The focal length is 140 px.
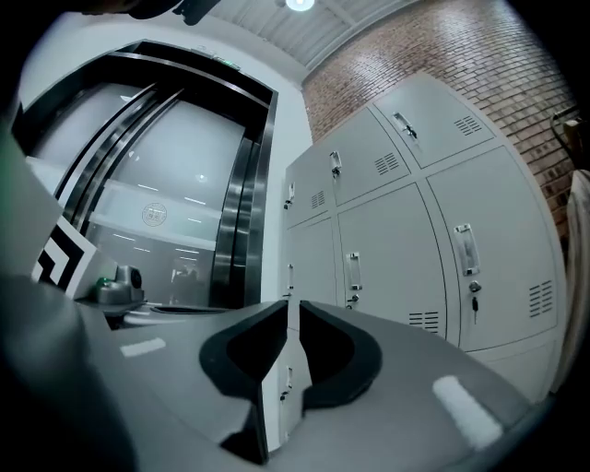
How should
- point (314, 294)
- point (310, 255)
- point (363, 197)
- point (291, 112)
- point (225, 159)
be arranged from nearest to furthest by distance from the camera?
point (363, 197)
point (314, 294)
point (310, 255)
point (225, 159)
point (291, 112)

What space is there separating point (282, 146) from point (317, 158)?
49.8 centimetres

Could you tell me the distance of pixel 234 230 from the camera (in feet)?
2.531

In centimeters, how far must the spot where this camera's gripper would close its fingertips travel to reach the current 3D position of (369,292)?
31.9

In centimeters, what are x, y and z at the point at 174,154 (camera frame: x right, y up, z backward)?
(-75.1, 49.9, -63.9)

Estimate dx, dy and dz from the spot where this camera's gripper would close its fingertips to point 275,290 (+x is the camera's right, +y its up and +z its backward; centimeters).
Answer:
(-8.3, -20.9, -50.4)

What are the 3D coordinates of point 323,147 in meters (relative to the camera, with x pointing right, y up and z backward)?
(0.140, 0.429, -0.615)

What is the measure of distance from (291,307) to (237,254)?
1.170 ft

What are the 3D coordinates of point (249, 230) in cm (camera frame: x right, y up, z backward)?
(-20.3, 1.8, -60.5)

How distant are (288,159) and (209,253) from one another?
813 mm

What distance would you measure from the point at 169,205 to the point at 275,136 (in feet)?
2.843

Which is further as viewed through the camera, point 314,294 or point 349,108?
point 349,108

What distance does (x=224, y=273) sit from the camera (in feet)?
2.192

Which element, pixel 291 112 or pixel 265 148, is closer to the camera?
pixel 265 148

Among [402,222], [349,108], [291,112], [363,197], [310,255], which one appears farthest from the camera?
[291,112]

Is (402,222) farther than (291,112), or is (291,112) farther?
(291,112)

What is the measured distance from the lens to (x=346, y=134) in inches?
20.11

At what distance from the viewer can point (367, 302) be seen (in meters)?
0.323

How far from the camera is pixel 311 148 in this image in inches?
27.25

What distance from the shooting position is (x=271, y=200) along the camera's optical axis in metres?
0.745

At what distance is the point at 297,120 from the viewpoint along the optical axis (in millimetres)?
1330

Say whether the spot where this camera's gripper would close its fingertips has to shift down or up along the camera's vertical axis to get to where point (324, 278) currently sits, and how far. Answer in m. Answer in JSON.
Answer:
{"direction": "down", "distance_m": 0.098}

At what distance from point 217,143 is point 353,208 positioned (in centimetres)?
106.1

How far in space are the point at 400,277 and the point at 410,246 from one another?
0.252 feet

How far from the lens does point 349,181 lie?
1.508 feet

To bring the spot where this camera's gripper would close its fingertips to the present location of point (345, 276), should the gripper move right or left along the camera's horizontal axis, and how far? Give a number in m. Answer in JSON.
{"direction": "right", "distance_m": 0.159}

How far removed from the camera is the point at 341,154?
0.513 metres
